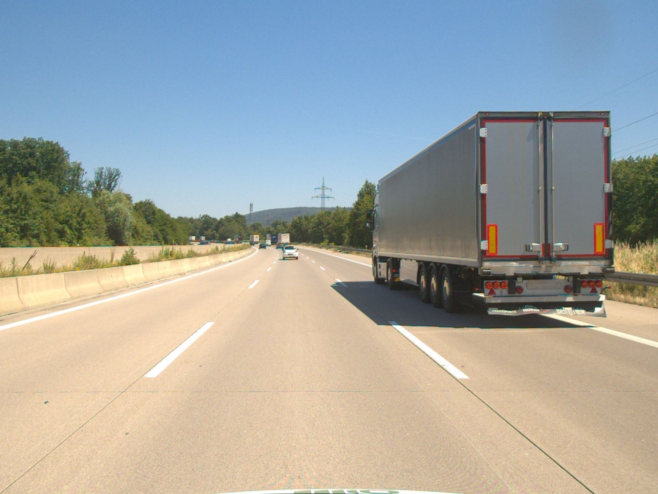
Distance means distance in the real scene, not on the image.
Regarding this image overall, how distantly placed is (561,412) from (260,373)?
11.3 feet

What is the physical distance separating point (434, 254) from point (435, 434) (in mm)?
11509

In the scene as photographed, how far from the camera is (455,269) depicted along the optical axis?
1512cm

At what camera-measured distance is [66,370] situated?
8.10m

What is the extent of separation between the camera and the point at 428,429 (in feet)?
18.0

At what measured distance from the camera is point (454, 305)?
623 inches

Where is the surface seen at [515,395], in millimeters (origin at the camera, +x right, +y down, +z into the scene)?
(1904, 1447, 6850)

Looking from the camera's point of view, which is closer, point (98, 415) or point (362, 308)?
point (98, 415)

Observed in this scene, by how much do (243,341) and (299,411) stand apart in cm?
439

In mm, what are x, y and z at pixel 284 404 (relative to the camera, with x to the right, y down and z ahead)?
(-422, 1429, 6322)

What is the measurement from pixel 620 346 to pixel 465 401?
15.0ft

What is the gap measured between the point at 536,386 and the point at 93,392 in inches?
185

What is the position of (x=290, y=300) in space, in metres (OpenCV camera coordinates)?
(-1.07, 1.42, 18.57)

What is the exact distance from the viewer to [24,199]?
76.3 meters

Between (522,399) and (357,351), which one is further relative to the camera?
(357,351)

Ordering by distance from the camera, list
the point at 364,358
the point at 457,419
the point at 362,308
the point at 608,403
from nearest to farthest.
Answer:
the point at 457,419 → the point at 608,403 → the point at 364,358 → the point at 362,308

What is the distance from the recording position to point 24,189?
77.1 metres

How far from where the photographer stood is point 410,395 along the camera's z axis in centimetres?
676

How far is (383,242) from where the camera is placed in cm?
2498

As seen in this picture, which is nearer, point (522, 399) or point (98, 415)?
point (98, 415)

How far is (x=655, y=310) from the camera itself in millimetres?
15190

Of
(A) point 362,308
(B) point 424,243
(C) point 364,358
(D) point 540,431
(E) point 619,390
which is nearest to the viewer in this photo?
(D) point 540,431

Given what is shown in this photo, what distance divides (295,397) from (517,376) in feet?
8.95
